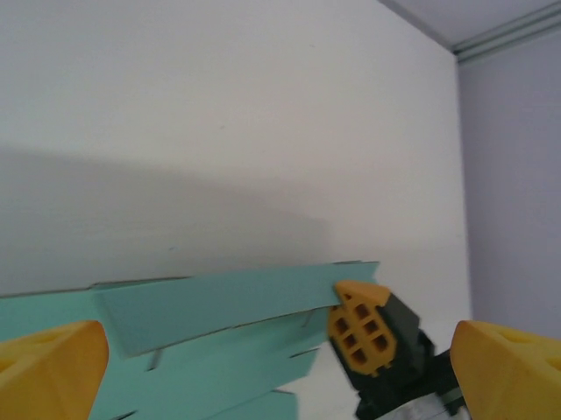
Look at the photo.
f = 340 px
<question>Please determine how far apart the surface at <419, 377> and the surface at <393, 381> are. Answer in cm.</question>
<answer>1.6cm</answer>
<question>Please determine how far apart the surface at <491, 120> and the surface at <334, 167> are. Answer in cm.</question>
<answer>40.6cm</answer>
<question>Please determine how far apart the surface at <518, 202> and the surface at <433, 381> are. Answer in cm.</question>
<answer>52.4cm</answer>
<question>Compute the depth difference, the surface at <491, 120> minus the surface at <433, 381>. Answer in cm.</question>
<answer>41.8cm</answer>
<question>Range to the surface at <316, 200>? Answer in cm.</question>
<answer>37.4cm</answer>
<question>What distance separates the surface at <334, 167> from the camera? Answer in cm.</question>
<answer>39.6cm</answer>
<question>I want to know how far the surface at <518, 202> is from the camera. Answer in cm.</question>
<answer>59.1cm</answer>
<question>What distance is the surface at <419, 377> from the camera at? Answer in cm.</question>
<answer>20.4cm</answer>
